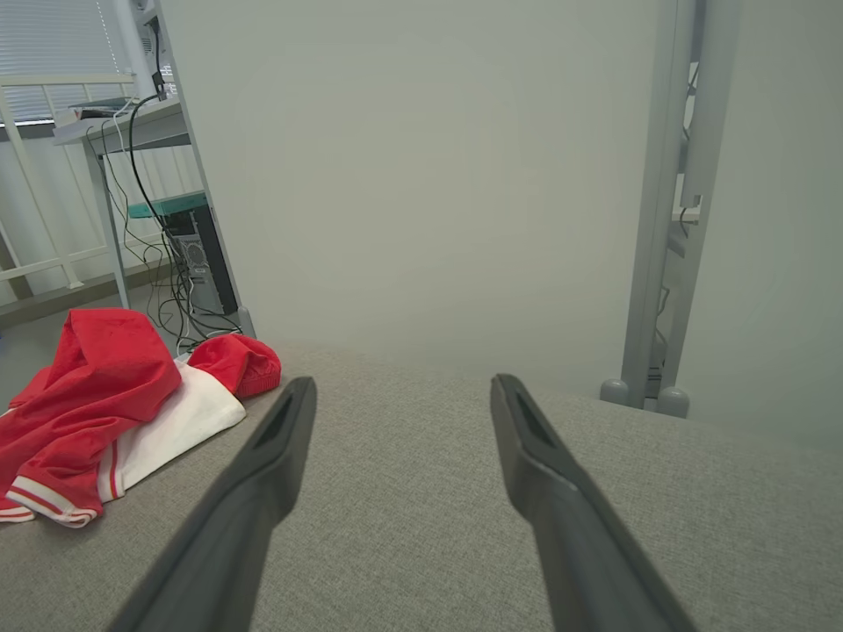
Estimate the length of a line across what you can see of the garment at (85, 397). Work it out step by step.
Actual span ≈ 19.6 cm
Edge pixels: (9, 521), (138, 313)
Span in pixels = √((138 - 9)² + (521 - 313)²) = 245 px
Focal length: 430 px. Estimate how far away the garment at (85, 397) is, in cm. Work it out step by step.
Distance = focal length · actual span / span in pixels = 430 · 19.6 / 245 = 34.4 cm
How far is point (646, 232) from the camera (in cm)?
54.5
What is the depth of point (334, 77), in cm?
72.5
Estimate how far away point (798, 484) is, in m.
0.28
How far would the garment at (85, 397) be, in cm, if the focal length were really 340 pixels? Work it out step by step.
Distance = focal length · actual span / span in pixels = 340 · 19.6 / 245 = 27.2 cm
